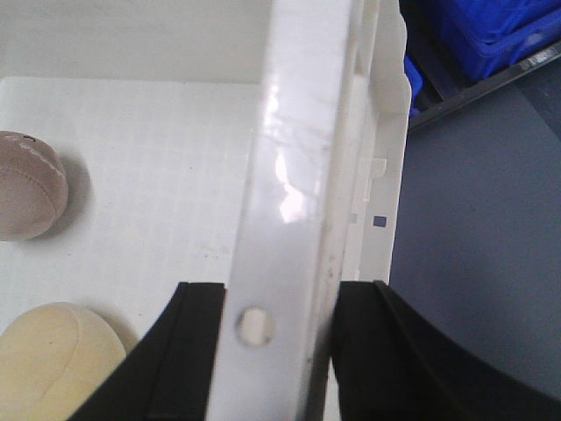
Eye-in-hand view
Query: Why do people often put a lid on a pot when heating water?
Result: A lid traps heat so the water boils faster.
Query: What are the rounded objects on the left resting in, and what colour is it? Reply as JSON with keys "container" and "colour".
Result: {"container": "bin", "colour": "white"}
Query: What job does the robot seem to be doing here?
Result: picking items from a bin
Query: Find which of the spot at (258,77) and the spot at (59,72) lies farther from the camera.
Result: spot at (59,72)
Query: Check: the spot at (57,360) nearer than 10 cm to camera?
Result: Nope.
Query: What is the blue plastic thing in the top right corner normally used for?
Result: storing or carrying things
